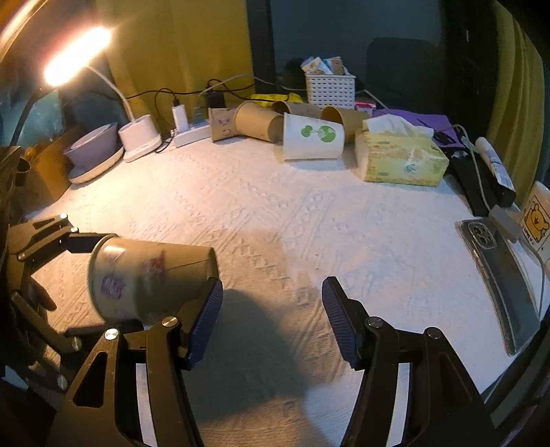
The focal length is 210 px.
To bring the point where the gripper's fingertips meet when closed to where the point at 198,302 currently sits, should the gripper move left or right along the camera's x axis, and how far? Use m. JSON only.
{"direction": "left", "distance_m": 0.037}

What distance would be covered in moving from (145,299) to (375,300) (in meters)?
0.161

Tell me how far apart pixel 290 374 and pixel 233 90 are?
52.1cm

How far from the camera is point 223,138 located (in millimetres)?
391

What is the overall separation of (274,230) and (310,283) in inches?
2.65

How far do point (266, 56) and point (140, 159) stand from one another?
1.268ft

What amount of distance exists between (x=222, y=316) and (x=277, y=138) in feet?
1.000

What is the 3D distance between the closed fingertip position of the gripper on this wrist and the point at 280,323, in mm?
35

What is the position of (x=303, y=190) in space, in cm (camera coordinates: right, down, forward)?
(3.7, -4.2, 24.9)

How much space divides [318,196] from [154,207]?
0.700ft

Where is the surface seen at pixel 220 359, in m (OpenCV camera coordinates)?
(-0.036, 0.093, 0.122)

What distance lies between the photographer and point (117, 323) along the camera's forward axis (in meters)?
0.098

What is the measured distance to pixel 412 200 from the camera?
216 mm

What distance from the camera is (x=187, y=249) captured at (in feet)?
0.413

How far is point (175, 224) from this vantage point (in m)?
0.226

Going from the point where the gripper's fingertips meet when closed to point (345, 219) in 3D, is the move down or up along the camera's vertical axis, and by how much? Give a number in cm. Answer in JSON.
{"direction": "up", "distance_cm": 4.2}

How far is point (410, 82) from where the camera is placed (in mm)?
558

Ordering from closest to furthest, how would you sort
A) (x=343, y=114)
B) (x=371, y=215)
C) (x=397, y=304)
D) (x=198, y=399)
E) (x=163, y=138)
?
(x=198, y=399) → (x=397, y=304) → (x=371, y=215) → (x=343, y=114) → (x=163, y=138)

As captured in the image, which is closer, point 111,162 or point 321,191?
point 321,191

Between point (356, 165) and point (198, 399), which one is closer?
point (198, 399)

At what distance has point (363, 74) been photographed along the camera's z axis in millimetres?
522

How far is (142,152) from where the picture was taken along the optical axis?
0.392 meters

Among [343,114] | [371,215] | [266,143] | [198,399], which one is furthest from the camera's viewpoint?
[266,143]

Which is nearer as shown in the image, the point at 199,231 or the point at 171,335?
the point at 171,335

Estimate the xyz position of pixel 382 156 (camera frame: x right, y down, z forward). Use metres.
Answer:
(0.131, -0.081, 0.217)

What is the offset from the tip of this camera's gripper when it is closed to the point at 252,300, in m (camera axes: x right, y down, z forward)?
(-0.016, 0.021, 0.026)

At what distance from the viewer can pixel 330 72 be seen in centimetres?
34.2
